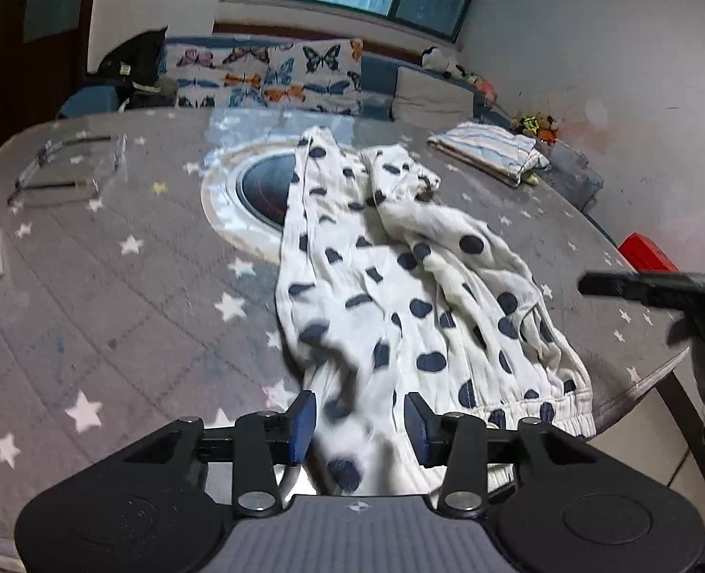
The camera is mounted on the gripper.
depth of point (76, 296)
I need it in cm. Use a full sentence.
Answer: The camera sees point (76, 296) at a depth of 21.2 centimeters.
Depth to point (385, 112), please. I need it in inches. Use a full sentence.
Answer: Point (385, 112) sits 81.7 inches from the camera.
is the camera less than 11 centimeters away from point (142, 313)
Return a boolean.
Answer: false
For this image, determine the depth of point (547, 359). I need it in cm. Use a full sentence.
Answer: Looking through the camera, point (547, 359) is about 25.2 centimeters away.
